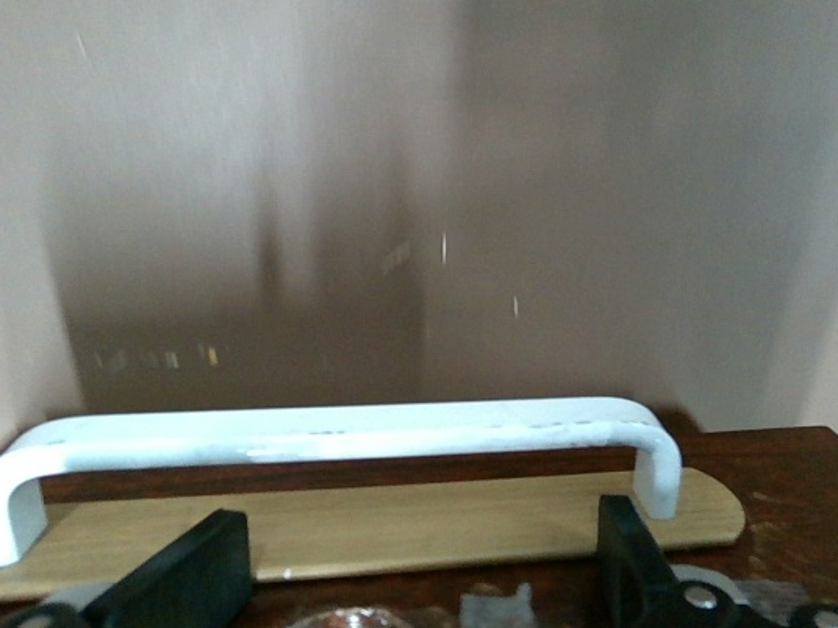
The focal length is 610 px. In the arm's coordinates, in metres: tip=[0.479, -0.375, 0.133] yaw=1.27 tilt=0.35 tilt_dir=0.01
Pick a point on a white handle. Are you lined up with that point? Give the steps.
White handle: pixel (388, 431)
Going straight down, the gripper lands at: (402, 296)
Gap right in the image ≈ -0.008 m
Gap up in the image ≈ 0.014 m (measured in the arm's xy plane; from this camera angle, the point appears below the landing spot)
Image right, in the arm's axes = (cos(yaw), sin(yaw)) = (cos(1.27), sin(1.27)) = (0.296, 0.955)
Image up, in the arm's axes = (-sin(yaw), cos(yaw)) = (-0.955, 0.296)
Move = gap right · image right + gap up · image up = -0.008 · (0.296, 0.955) + 0.014 · (-0.955, 0.296) = (-0.016, -0.003) m
Target = tip + move = (0.479, -0.375) + (-0.016, -0.003) = (0.463, -0.378) m
Length of the move = √((-0.016)² + (-0.003)²) = 0.016 m
Lined up (within 0.02 m)? 0.016 < 0.02, so yes
